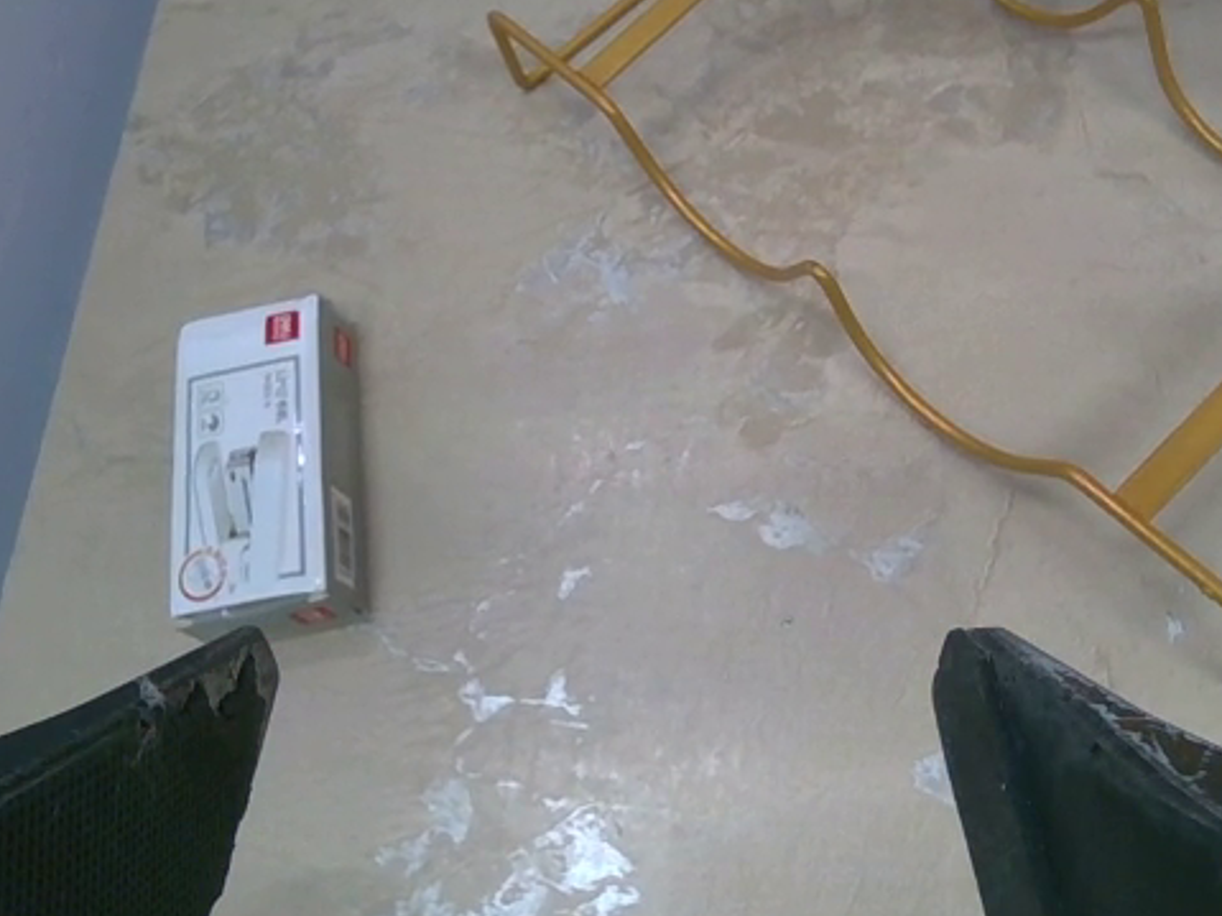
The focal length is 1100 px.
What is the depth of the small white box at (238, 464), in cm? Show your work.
Physical size ≈ 6.1 cm
Edge pixels: (172, 464), (360, 464)
Apparent size = 360 − 172 = 188 px
Distance = focal length × physical size / apparent size = 1100 × 6.1 / 188 = 35.7 cm
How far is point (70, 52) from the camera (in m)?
0.47
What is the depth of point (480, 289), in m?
0.41
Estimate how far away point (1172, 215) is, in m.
0.38
